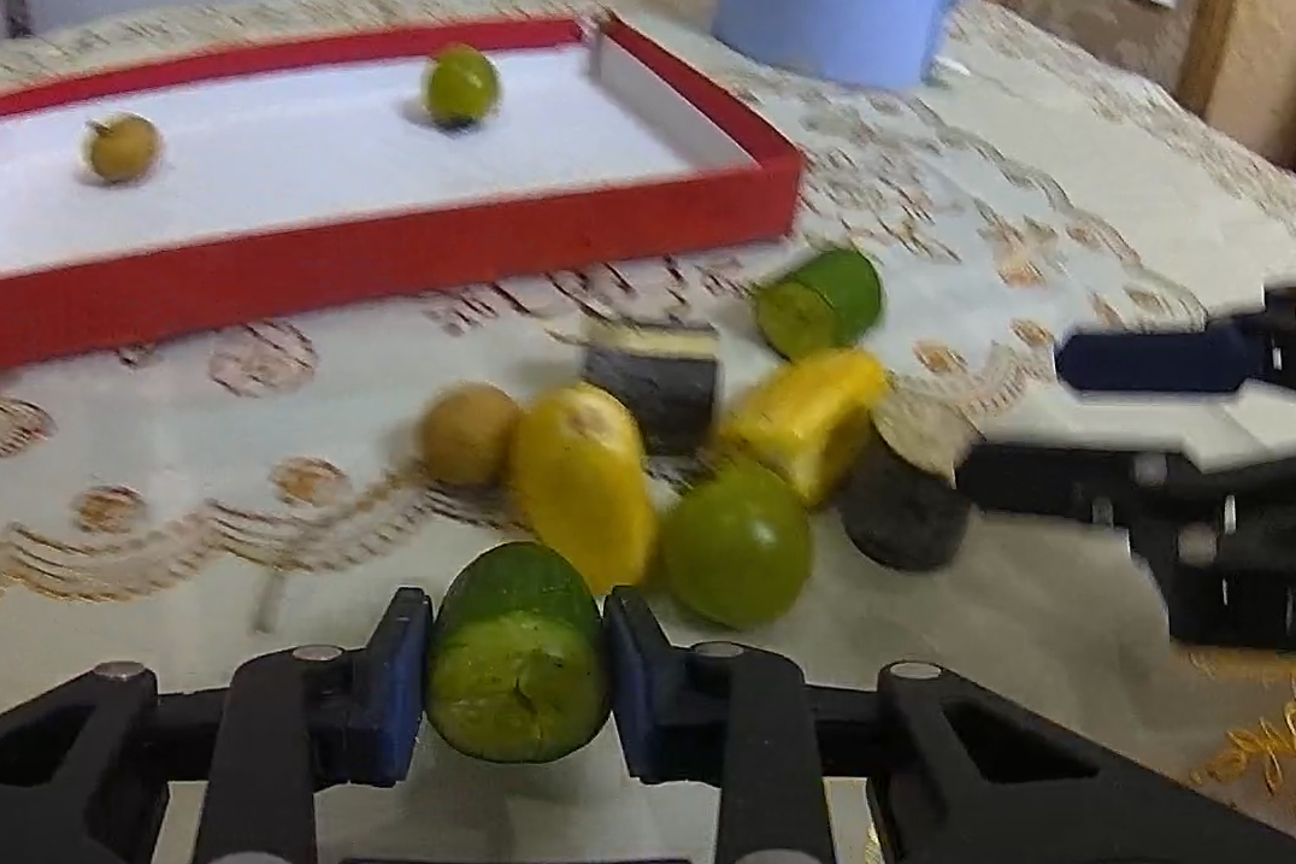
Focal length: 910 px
Toward the small yellow-brown fruit at x=466, y=427: must the green citrus at x=735, y=541 shift left or right in the frame? Answer in JSON.
Answer:
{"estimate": "left"}
Which direction on screen, down or up, brings the small brown fruit at x=118, y=150 to the green citrus at x=735, y=541? Answer in JSON.
Answer:
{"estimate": "down"}
If the robot picked up the small brown fruit at x=118, y=150 and carried it to the green citrus at x=735, y=541, would that object end up farther from the camera or closer to it than where it started? Answer in JSON.
Answer:
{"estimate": "closer"}
From the camera's point of view, does the red tray at x=299, y=188 need to move closer or farther to get to the green citrus at x=735, y=541? Answer in JSON.
Answer:
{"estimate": "closer"}
hey, in this photo is the green citrus at x=735, y=541 on the left or right side of the red tray at x=299, y=188? Answer in JSON.
Answer:
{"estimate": "right"}
